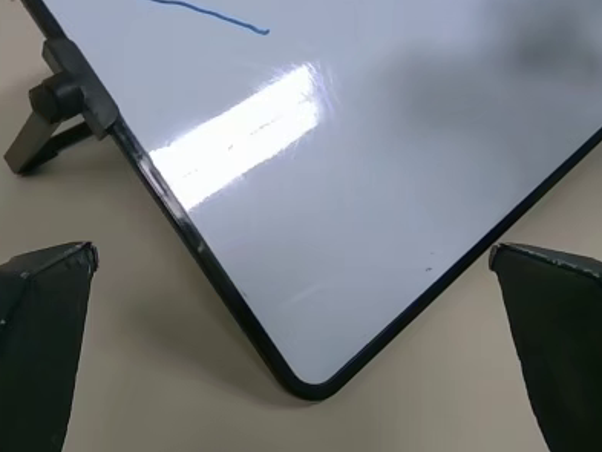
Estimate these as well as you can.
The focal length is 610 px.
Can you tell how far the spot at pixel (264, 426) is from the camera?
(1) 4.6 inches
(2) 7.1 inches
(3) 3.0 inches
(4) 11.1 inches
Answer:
2
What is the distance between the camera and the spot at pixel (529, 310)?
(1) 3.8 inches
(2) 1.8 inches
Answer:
1
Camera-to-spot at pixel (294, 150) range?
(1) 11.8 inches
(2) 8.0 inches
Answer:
2
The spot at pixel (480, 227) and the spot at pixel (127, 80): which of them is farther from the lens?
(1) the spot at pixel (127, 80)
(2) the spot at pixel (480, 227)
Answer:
2
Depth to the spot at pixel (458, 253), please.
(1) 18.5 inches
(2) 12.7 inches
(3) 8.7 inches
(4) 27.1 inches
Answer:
3
